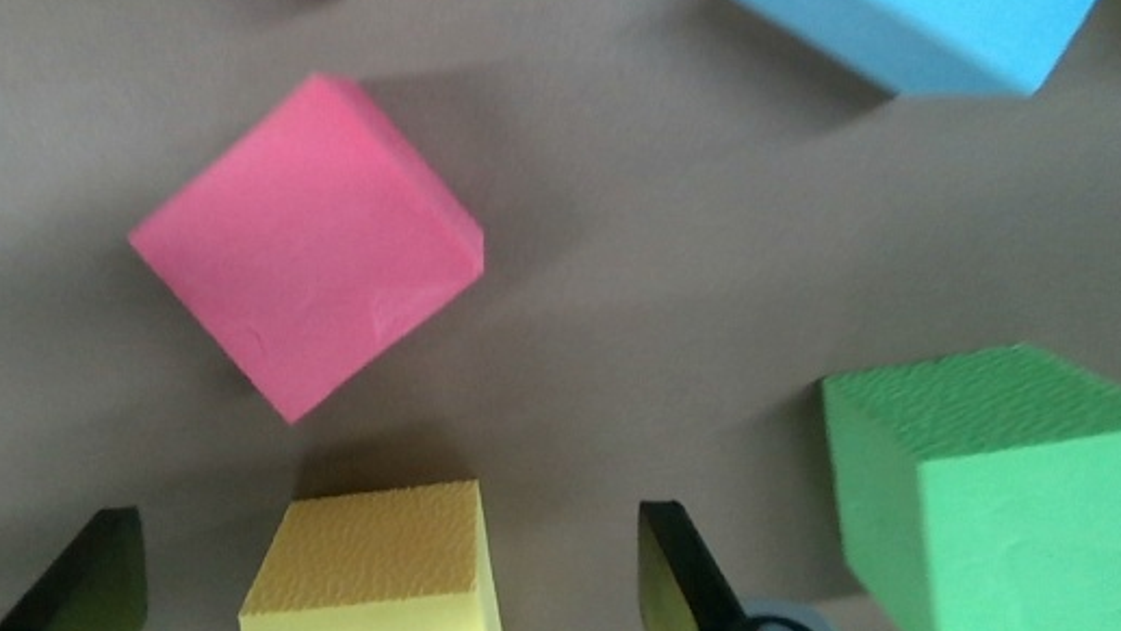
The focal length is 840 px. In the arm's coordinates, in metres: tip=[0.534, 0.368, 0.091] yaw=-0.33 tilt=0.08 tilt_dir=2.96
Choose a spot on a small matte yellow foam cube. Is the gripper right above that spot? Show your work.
Small matte yellow foam cube: at (367, 616)
Where the gripper would land: (432, 370)
Gap right in the image ≈ -0.011 m
Gap up in the image ≈ -0.045 m
Image right, in the arm's axes = (cos(yaw), sin(yaw)) = (cos(-0.33), sin(-0.33)) = (0.946, -0.324)
Image up, in the arm's axes = (-sin(yaw), cos(yaw)) = (0.324, 0.946)
Move = gap right * image right + gap up * image up = -0.011 * (0.946, -0.324) + (-0.045) * (0.324, 0.946) = (-0.025, -0.039) m
New position = tip + move = (0.534, 0.368) + (-0.025, -0.039) = (0.509, 0.329) m
Length of the move = sqrt((-0.025)^2 + (-0.039)^2) = 0.046 m
Lined up (within 0.02 m)? 0.046 >= 0.02, so no
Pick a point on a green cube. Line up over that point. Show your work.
Green cube: at (985, 469)
Where the gripper would land: (432, 370)
Gap right in the image ≈ 0.134 m
Gap up in the image ≈ -0.005 m
Image right, in the arm's axes = (cos(yaw), sin(yaw)) = (cos(-0.33), sin(-0.33)) = (0.946, -0.324)
Image up, in the arm's axes = (-sin(yaw), cos(yaw)) = (0.324, 0.946)
Move = gap right * image right + gap up * image up = 0.134 * (0.946, -0.324) + (-0.005) * (0.324, 0.946) = (0.125, -0.048) m
New position = tip + move = (0.534, 0.368) + (0.125, -0.048) = (0.659, 0.320) m
Length of the move = sqrt(0.125^2 + (-0.048)^2) = 0.134 m
Lined up before moving (within 0.02 m)? 0.134 >= 0.02, so no
